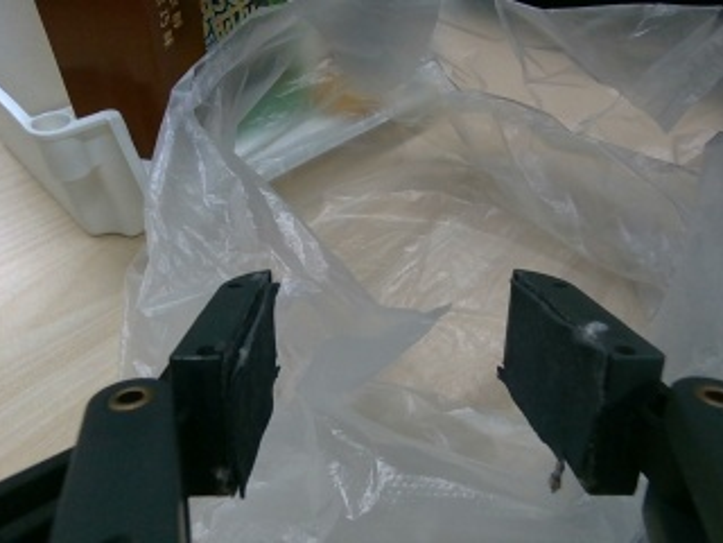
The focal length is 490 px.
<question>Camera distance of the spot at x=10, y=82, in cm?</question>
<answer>32.9 centimetres.</answer>
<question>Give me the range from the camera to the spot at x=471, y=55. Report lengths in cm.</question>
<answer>29.9 centimetres.</answer>
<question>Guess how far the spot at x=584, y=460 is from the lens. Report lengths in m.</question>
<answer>0.077 metres.</answer>
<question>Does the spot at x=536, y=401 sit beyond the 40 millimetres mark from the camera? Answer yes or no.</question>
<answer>Yes.</answer>
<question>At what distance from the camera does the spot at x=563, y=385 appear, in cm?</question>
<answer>8.2 centimetres.</answer>
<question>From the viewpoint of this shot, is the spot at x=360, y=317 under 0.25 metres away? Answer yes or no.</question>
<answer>Yes.</answer>
